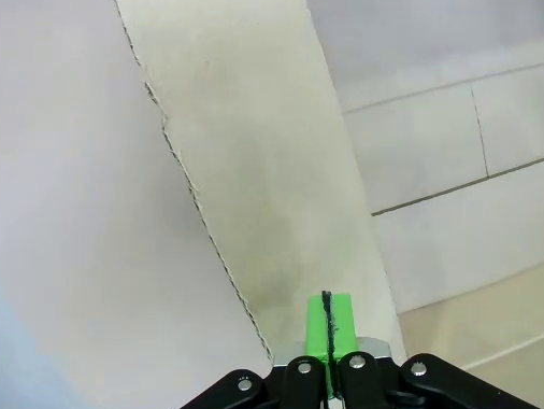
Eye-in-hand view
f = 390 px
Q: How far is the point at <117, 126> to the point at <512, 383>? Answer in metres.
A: Approximately 0.421 metres.
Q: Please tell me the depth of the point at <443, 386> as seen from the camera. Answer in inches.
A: Approximately 3.4 inches.
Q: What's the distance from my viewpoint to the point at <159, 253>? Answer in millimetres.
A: Approximately 393 millimetres.
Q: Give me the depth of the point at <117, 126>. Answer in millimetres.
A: Approximately 347 millimetres.
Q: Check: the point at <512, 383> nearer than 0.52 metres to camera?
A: Yep.
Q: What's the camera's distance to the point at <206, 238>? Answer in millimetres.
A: Approximately 381 millimetres.
